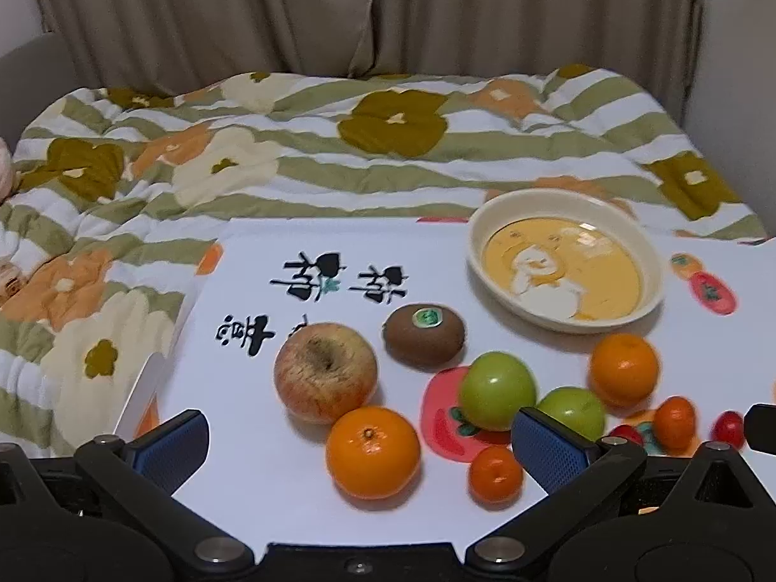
In the depth comparison of the flowered quilt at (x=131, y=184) and the red apple at (x=326, y=368), the closer one is the red apple.
To fit around the red apple at (x=326, y=368), the fingers should spread 0.072 m.
The kiwi is roughly 0.065 m across.
Seen from the camera, the kiwi lies at a depth of 0.358 m.
